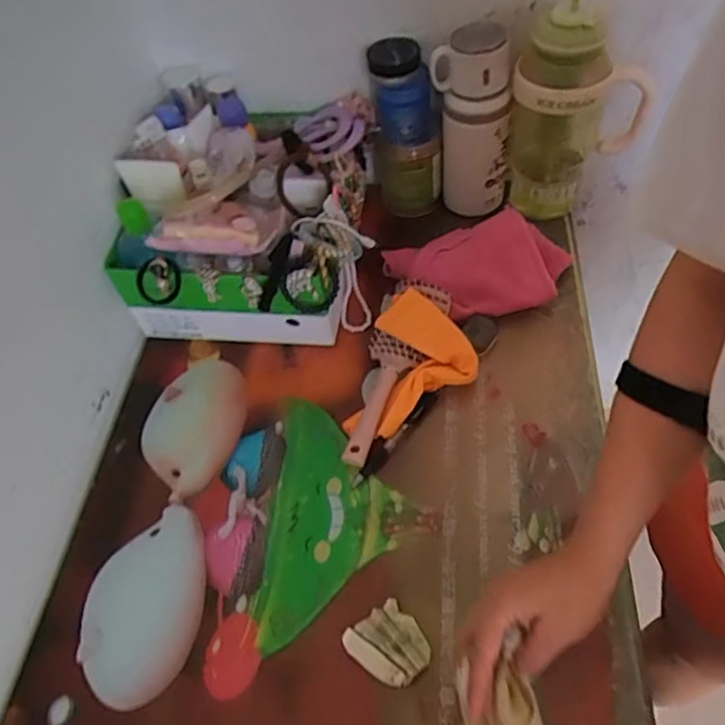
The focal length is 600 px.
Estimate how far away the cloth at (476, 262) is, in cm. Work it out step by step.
Opposite edges: (382, 252), (570, 264)
True span ≈ 23.0 cm
Span in the image = √((570 - 382)² + (264 - 252)²) = 188 px
Distance = focal length × true span / span in the image = 600 × 23.0 / 188 = 73.4 cm
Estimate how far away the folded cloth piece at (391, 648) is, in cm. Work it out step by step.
Opposite edges: (363, 618), (418, 675)
True span ≈ 6.8 cm
Span in the image = √((418 - 363)² + (675 - 618)²) = 79 px
Distance = focal length × true span / span in the image = 600 × 6.8 / 79 = 51.6 cm
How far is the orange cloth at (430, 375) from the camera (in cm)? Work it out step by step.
Opposite edges: (396, 294), (395, 435)
True span ≈ 15.3 cm
Span in the image = √((396 - 395)² + (435 - 294)²) = 141 px
Distance = focal length × true span / span in the image = 600 × 15.3 / 141 = 65.1 cm
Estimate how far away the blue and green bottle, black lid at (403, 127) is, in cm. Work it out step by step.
Opposite edges: (398, 36), (413, 217)
True span ≈ 23.2 cm
Span in the image = √((413 - 398)² + (217 - 36)²) = 182 px
Distance = focal length × true span / span in the image = 600 × 23.2 / 182 = 76.5 cm
